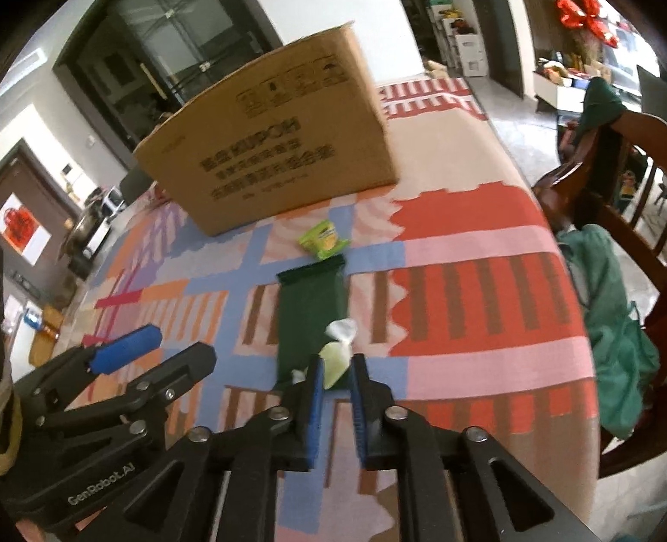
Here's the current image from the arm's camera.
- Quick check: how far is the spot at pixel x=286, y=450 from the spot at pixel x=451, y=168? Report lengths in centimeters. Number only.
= 24.6
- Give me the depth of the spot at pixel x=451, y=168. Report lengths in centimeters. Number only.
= 21.6
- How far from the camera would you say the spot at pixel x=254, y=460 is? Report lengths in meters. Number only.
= 0.053
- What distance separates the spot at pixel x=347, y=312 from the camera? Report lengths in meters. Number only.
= 0.167
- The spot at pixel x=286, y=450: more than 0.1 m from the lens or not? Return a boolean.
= False
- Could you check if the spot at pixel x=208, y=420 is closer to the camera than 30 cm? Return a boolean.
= True
